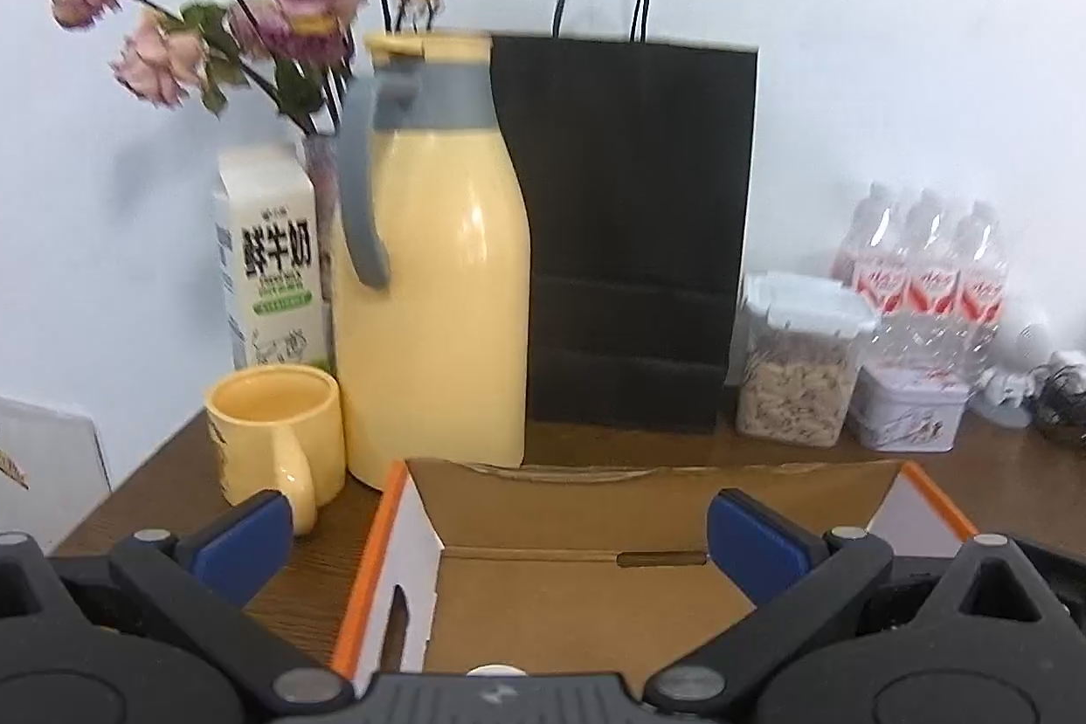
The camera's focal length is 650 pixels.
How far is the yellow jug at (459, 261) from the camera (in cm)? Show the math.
Physical size ≈ 12.9 cm
Edge pixels: (333, 261), (529, 261)
Size in the image = 529 - 333 = 196 px
Distance from the camera = focal length * physical size / size in the image = 650 * 12.9 / 196 = 42.8 cm
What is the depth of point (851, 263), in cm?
56.5
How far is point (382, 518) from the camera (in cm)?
31.2
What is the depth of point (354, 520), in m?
0.424
